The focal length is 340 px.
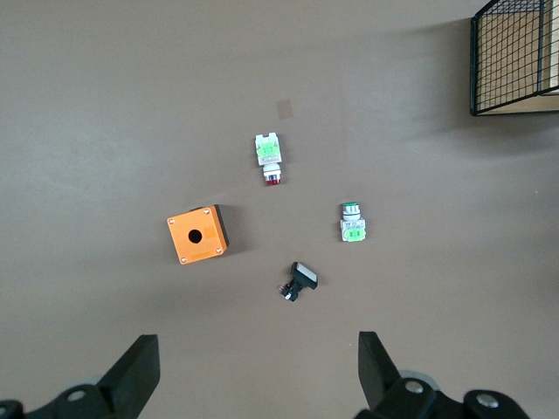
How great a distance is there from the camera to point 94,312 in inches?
23.85

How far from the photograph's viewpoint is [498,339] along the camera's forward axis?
0.609 meters

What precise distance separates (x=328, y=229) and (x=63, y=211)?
0.463 m

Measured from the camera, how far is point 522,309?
603 mm

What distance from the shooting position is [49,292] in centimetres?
60.2

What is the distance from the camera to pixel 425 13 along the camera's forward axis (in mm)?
547

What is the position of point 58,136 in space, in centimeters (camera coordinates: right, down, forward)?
(-37.9, -13.0, 57.0)

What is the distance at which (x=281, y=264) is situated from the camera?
0.595 meters

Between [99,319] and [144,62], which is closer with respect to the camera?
[144,62]

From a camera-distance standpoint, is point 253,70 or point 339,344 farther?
point 339,344

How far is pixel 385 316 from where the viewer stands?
605 millimetres

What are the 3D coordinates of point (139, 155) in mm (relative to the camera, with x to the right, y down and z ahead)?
(-243, -98, 574)

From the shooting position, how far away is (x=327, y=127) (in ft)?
1.863

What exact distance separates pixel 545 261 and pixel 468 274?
0.449 ft

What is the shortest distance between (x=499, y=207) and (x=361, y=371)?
0.560m

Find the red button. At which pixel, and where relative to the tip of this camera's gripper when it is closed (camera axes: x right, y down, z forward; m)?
[269, 157], offset (-0.010, -0.152, 0.384)

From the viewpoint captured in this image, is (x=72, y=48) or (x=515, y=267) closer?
(x=72, y=48)

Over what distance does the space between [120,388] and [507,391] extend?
2.441ft
